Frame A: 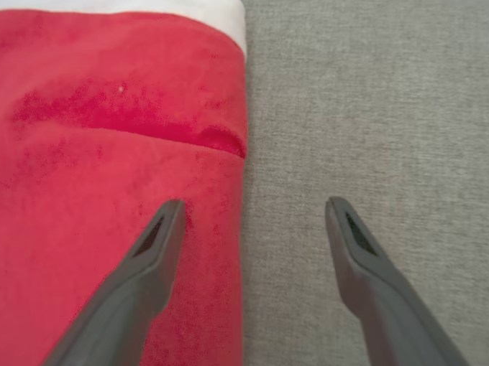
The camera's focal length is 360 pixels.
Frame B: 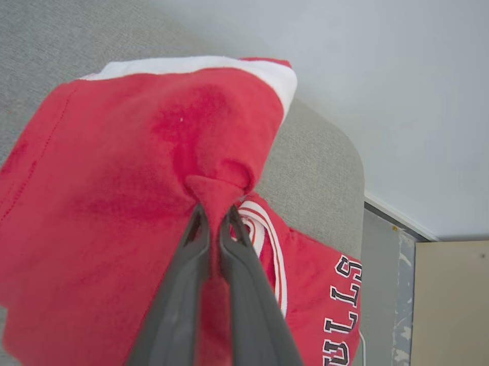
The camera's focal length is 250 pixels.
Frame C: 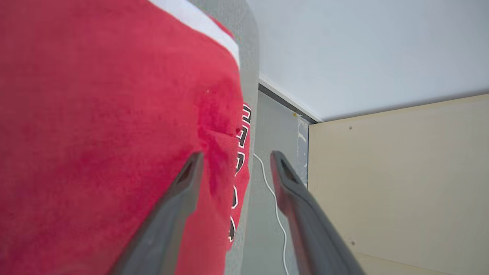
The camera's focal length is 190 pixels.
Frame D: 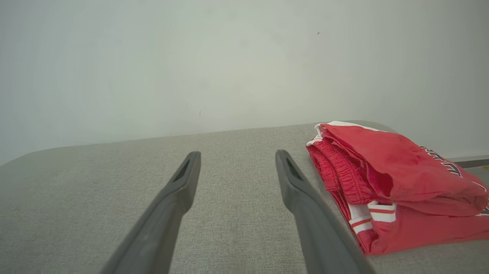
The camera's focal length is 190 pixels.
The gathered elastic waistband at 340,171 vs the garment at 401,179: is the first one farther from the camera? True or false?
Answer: True
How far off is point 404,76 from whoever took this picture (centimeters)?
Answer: 58.1 cm
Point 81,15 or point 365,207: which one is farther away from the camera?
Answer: Point 81,15
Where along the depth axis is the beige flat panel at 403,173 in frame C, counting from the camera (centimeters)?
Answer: 76.6 cm
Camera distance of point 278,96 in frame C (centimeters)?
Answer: 88.5 cm
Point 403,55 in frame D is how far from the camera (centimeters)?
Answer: 55.2 cm
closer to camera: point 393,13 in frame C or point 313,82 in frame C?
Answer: Point 393,13 in frame C
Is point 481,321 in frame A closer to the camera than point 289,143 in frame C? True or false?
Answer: True
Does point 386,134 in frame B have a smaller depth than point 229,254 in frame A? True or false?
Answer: False
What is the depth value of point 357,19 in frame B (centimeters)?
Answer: 40.2 cm
